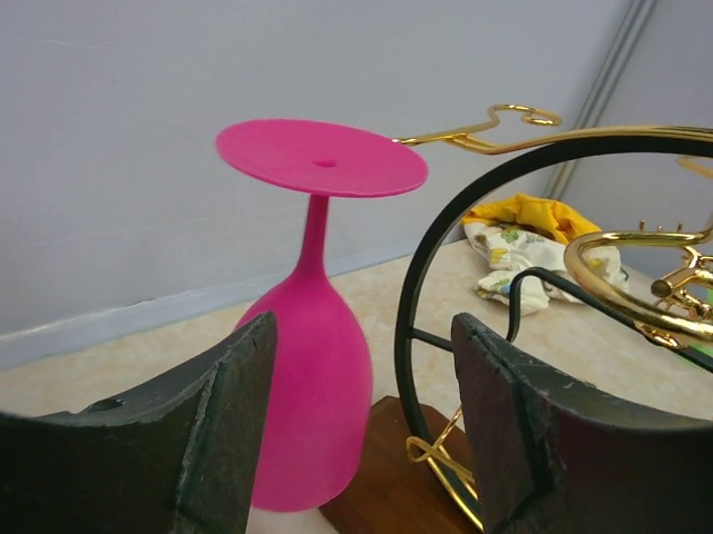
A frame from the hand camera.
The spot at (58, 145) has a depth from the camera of 0.318 m.
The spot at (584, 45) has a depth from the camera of 0.717 m.
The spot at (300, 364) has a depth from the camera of 0.181 m.
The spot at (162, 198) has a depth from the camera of 0.392 m.
